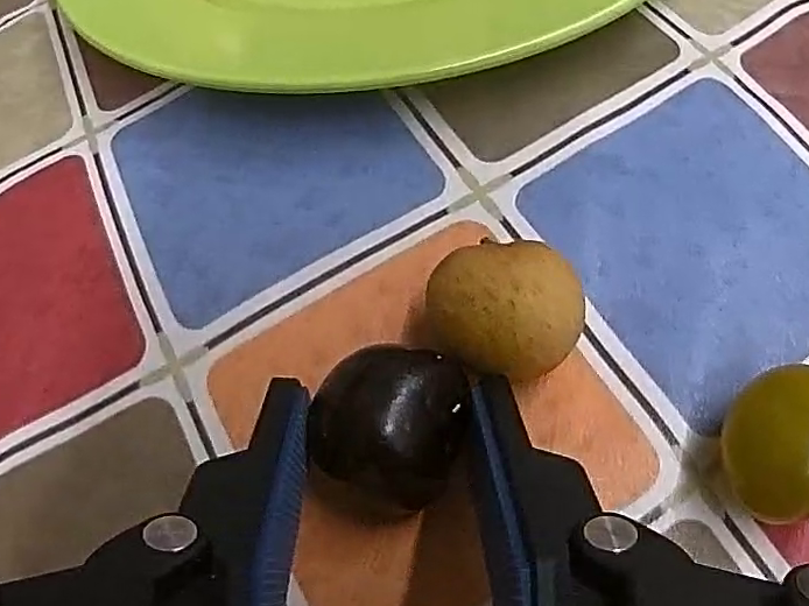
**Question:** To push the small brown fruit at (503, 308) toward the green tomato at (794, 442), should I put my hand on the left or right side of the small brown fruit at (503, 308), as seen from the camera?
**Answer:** left

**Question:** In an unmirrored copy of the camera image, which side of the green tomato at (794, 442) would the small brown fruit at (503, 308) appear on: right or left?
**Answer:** left

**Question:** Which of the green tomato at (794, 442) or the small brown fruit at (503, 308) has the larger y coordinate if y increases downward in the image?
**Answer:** the green tomato

